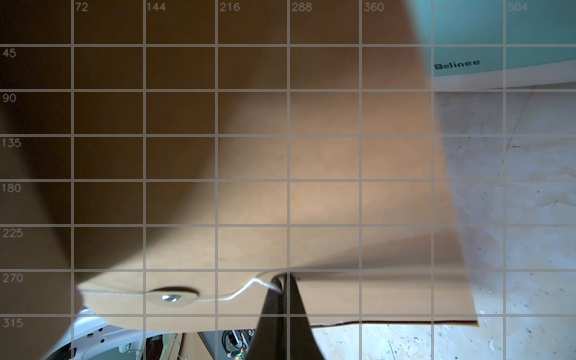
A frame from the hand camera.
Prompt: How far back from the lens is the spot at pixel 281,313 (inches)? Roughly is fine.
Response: 3 inches

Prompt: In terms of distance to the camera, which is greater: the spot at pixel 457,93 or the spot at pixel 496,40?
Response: the spot at pixel 457,93

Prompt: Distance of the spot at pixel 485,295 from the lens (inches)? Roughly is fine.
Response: 9 inches

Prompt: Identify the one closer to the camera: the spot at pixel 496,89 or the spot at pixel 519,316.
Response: the spot at pixel 519,316

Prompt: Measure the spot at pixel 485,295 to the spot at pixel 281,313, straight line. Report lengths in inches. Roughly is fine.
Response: 11 inches

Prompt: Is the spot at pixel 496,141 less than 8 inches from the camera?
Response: no

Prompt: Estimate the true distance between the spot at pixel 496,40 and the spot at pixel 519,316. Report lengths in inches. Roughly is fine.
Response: 10 inches

